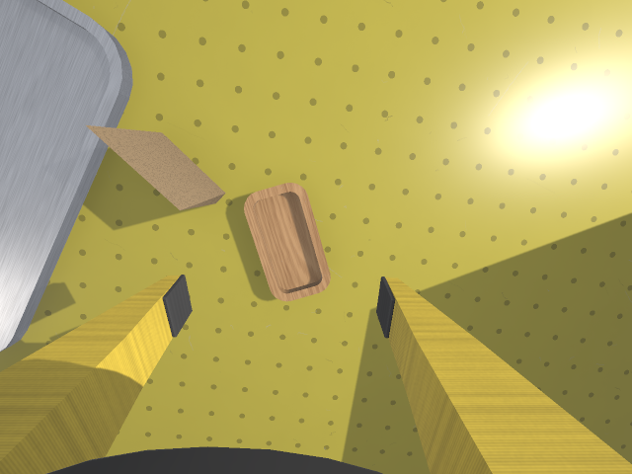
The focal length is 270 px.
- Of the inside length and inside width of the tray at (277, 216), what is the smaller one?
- About 3.4 cm.
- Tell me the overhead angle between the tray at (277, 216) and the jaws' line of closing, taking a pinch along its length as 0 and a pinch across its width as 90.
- About 73°.
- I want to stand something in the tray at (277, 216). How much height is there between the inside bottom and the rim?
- About 0.8 cm.
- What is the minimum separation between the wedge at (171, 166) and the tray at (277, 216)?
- About 1.8 cm.
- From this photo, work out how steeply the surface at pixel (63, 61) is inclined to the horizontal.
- About 0°.
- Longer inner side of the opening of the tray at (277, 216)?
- About 7.3 cm.
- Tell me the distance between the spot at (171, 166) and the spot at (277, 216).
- About 7.6 cm.
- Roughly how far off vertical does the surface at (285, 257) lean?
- About 90°.
